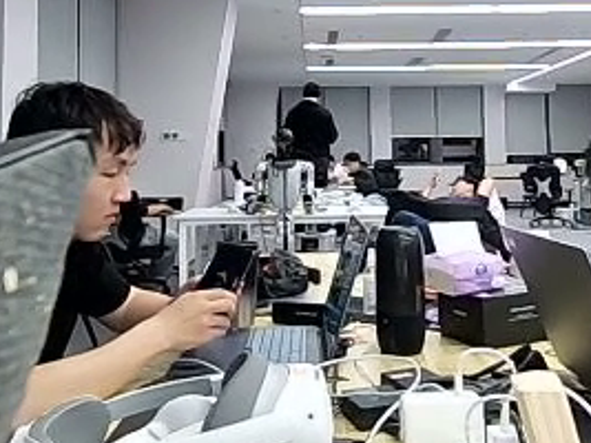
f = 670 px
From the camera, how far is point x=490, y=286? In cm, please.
About 123.5 centimetres.
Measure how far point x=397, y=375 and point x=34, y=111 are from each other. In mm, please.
About 706 millimetres.
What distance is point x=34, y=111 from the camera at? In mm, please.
About 1094 millimetres.
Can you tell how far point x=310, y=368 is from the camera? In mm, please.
About 721 millimetres.
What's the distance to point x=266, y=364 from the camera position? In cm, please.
About 71.0 centimetres.
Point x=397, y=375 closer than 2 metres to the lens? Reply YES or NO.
YES.
